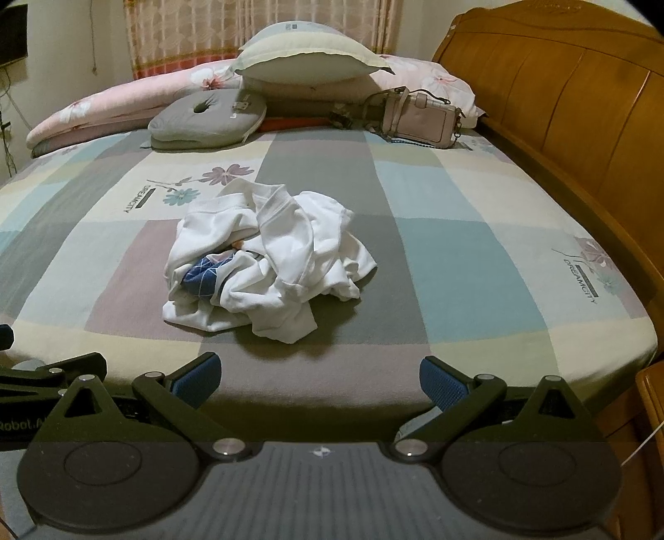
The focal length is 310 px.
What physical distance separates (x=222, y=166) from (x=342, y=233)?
0.394 metres

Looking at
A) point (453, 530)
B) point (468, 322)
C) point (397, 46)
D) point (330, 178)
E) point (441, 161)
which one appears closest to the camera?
point (453, 530)

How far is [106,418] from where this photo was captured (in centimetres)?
5.6

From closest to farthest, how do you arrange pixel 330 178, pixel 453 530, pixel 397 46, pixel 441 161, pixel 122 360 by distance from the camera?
1. pixel 453 530
2. pixel 122 360
3. pixel 330 178
4. pixel 441 161
5. pixel 397 46

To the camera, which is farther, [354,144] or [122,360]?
[354,144]

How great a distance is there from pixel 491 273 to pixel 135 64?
2.998 metres

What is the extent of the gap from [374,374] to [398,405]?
3.8 cm

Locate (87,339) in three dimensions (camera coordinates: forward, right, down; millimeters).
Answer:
(291, -282, 66)

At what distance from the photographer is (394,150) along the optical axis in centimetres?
70.1

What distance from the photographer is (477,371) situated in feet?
0.934

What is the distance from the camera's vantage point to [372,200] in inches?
20.08

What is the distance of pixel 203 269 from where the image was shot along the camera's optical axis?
0.968 ft

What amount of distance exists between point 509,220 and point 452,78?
27.84 inches

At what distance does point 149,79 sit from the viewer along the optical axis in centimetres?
81.8

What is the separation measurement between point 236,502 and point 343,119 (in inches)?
35.24

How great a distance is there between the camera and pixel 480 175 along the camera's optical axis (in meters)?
0.640

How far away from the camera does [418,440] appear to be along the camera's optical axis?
0.187 feet

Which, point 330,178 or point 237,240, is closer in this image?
point 237,240

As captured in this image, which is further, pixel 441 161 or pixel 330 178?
pixel 441 161

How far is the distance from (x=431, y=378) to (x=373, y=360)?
18.0 centimetres

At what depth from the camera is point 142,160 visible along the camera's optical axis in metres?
0.654

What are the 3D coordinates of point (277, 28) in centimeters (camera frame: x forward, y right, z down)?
(69.4, -13.4, -77.1)

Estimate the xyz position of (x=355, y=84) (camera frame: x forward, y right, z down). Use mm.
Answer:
(794, 103, -601)
